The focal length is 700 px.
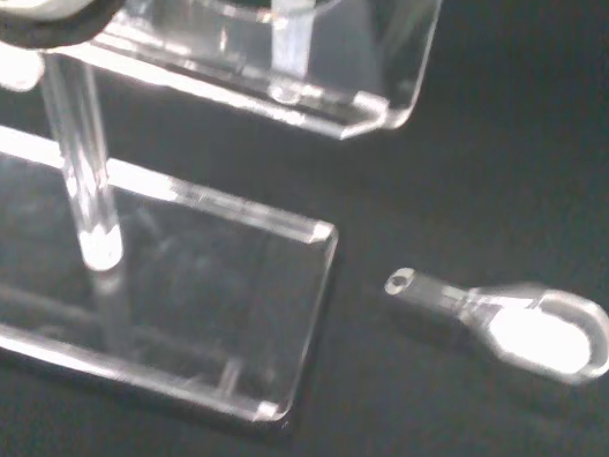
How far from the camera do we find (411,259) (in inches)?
13.58

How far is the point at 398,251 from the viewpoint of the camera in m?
0.346

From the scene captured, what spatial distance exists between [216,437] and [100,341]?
0.065 m

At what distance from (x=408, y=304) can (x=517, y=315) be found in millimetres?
50

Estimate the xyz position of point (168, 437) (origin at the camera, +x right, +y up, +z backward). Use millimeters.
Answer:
(-55, -85, -286)

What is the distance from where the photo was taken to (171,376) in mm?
298

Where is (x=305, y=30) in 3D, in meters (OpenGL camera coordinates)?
(0.000, 0.043, -0.155)

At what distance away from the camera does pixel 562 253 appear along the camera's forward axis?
1.177 feet

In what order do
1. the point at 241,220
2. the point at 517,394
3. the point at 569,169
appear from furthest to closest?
the point at 569,169, the point at 241,220, the point at 517,394

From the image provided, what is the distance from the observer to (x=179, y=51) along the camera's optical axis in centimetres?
15.4

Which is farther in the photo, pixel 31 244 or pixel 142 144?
pixel 142 144

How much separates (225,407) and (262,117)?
157mm

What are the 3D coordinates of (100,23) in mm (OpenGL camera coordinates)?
(-41, 42, -145)

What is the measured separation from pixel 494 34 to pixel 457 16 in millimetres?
25

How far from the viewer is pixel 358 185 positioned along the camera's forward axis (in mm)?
362

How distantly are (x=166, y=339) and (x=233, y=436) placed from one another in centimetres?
5.1

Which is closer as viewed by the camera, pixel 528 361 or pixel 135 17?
pixel 135 17

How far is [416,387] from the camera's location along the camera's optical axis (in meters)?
0.312

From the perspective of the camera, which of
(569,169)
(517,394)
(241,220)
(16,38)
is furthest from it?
(569,169)

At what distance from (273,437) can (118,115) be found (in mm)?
181

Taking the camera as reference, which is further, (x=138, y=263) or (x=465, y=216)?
(x=465, y=216)

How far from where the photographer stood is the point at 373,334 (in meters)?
0.322

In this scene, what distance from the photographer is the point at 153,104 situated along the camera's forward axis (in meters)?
0.370
